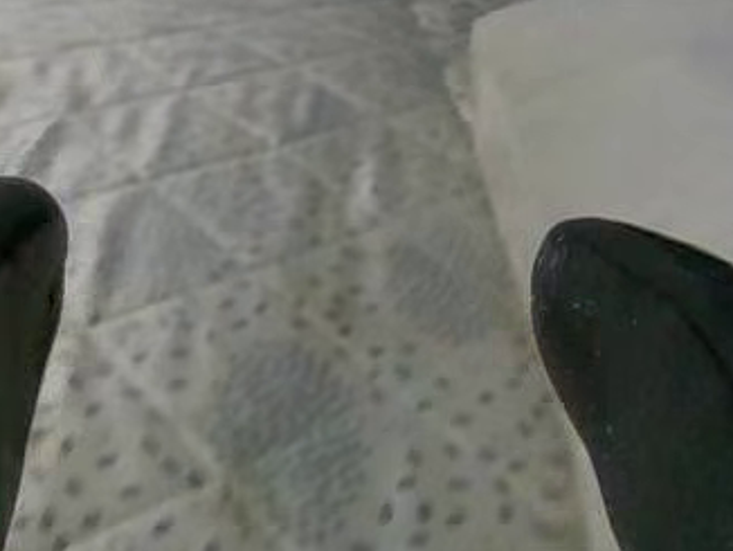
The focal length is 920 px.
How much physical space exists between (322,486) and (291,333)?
0.295 feet

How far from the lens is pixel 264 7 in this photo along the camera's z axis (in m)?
0.776

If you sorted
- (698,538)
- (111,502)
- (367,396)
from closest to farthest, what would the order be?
(698,538) < (111,502) < (367,396)

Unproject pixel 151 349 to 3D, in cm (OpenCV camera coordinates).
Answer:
(-9.6, 3.3, 40.5)

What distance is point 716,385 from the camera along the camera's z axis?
0.075 m

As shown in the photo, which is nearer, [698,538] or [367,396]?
[698,538]

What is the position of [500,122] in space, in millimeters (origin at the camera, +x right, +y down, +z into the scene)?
(76, -89, 541)

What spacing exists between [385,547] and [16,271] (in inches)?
11.21

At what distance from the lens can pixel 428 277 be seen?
0.490 m

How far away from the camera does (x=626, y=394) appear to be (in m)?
0.090

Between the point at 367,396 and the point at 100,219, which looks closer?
the point at 367,396

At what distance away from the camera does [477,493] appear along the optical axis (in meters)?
0.377

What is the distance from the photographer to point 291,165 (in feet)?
1.841

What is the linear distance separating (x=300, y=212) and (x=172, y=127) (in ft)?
0.398

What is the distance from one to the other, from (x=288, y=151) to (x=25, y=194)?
485 mm

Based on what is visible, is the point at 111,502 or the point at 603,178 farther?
the point at 603,178

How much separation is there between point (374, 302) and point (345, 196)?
0.098 metres

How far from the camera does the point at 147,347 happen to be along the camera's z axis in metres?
0.406

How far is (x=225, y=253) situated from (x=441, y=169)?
17.5 centimetres

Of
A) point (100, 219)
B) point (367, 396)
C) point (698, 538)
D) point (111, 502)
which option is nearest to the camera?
point (698, 538)

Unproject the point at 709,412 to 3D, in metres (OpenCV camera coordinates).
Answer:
(0.026, 0.010, 0.076)

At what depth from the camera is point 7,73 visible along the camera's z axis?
605mm

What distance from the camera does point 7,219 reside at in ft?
0.285
